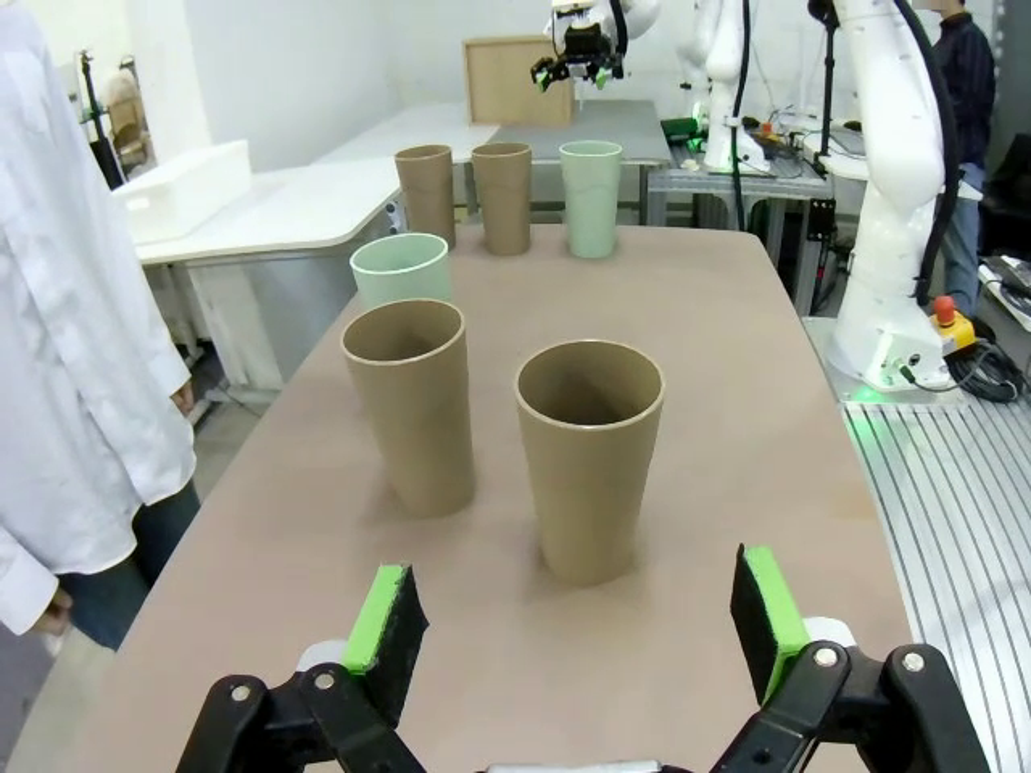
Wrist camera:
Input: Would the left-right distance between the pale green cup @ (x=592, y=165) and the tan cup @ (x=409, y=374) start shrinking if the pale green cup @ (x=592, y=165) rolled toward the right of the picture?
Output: No
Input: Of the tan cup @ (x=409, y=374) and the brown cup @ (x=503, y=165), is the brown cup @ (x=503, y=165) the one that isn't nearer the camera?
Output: Yes
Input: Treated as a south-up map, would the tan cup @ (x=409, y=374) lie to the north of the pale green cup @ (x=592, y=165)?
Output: Yes
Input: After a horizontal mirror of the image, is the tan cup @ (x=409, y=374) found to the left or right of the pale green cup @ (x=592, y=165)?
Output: Right
